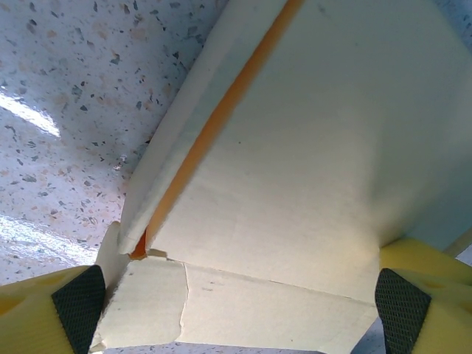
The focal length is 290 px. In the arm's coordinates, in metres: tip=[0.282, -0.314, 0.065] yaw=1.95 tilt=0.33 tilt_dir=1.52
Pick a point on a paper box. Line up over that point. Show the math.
Paper box: pixel (310, 169)
Where the gripper would land: (230, 254)
Offset right in the image ≈ 0.029 m
Offset up in the image ≈ 0.028 m
Image right, in the arm's axes = (cos(yaw), sin(yaw)) = (cos(1.95), sin(1.95)) = (-0.370, 0.929)
Image up, in the arm's axes = (-sin(yaw), cos(yaw)) = (-0.929, -0.370)
Move = offset right × image right + offset up × image up = 0.029 × (-0.370, 0.929) + 0.028 × (-0.929, -0.370) = (-0.037, 0.017) m
Goal = tip + move = (0.282, -0.314) + (-0.037, 0.017) = (0.245, -0.297) m
Length of the move = √((-0.037)² + 0.017²) = 0.041 m
Lined up before the move (within 0.02 m)? 0.041 ≥ 0.02, so no
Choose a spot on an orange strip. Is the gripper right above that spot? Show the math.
Orange strip: pixel (214, 125)
Where the gripper would land: (230, 254)
Offset right in the image ≈ -0.001 m
Offset up in the image ≈ 0.048 m
Image right, in the arm's axes = (cos(yaw), sin(yaw)) = (cos(1.95), sin(1.95)) = (-0.370, 0.929)
Image up, in the arm's axes = (-sin(yaw), cos(yaw)) = (-0.929, -0.370)
Move = offset right × image right + offset up × image up = -0.001 × (-0.370, 0.929) + 0.048 × (-0.929, -0.370) = (-0.044, -0.019) m
Goal = tip + move = (0.282, -0.314) + (-0.044, -0.019) = (0.238, -0.333) m
Length of the move = √((-0.044)² + (-0.019)²) = 0.048 m
Lined up (within 0.02 m)? 0.048 ≥ 0.02, so no
